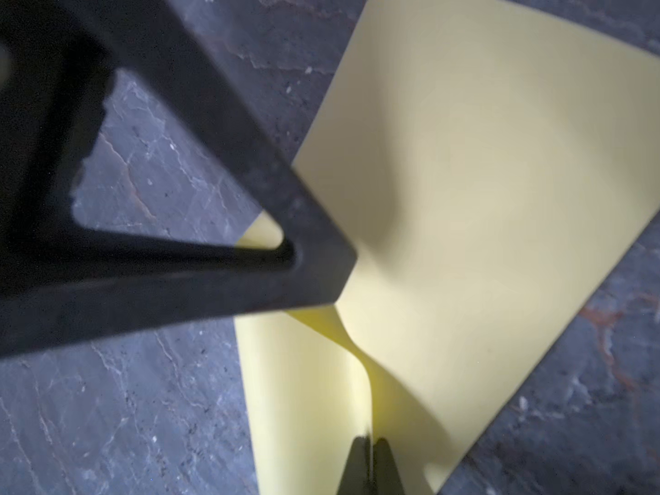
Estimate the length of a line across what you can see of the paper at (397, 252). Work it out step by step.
True size ≈ 15.6 cm
Endpoints: (252, 437), (575, 26)
Size in the image = √((575 - 252)² + (437 - 26)²) = 523 px
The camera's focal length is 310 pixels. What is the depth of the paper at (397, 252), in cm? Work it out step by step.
Depth = focal length · true size / size in the image = 310 · 15.6 / 523 = 9.2 cm
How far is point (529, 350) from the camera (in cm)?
8.4
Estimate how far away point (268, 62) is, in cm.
11.7
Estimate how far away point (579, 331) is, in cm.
8.0
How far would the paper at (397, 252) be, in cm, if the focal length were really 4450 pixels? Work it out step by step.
Depth = focal length · true size / size in the image = 4450 · 15.6 / 523 = 132.7 cm
